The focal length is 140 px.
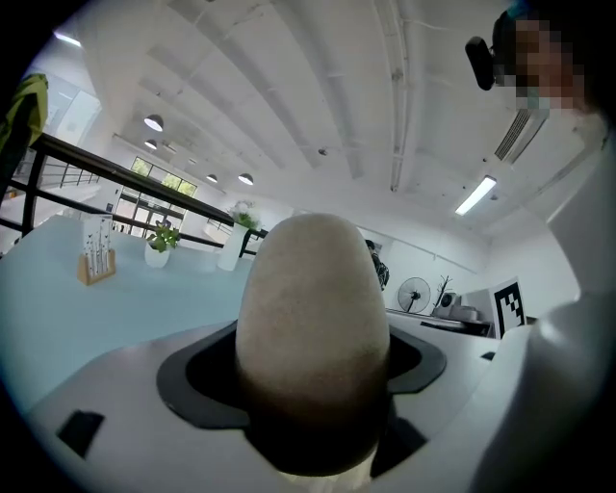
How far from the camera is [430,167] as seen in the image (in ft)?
7.216

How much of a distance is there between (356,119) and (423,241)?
10.090ft

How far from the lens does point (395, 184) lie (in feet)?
10.260

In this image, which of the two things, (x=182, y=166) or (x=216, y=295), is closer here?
(x=216, y=295)

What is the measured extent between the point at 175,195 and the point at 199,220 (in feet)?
22.947

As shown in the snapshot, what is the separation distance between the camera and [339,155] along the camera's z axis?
3.424 m

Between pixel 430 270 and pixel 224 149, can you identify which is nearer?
pixel 430 270

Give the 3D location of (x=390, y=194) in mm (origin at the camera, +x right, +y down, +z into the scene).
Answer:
(2215, -1440, 3481)

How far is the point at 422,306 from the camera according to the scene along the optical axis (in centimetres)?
254.2

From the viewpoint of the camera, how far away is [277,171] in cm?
530.5

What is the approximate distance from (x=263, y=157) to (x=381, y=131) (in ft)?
13.248

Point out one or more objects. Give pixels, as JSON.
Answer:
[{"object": "small potted plant", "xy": [162, 242]}]

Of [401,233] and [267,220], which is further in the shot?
[267,220]

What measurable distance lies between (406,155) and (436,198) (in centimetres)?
155.7

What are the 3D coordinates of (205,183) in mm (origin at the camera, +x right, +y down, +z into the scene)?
(-4920, -3080, 5811)

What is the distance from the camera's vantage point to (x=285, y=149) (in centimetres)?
403.6

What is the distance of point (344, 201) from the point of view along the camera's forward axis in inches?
158.75

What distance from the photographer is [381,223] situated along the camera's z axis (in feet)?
11.488
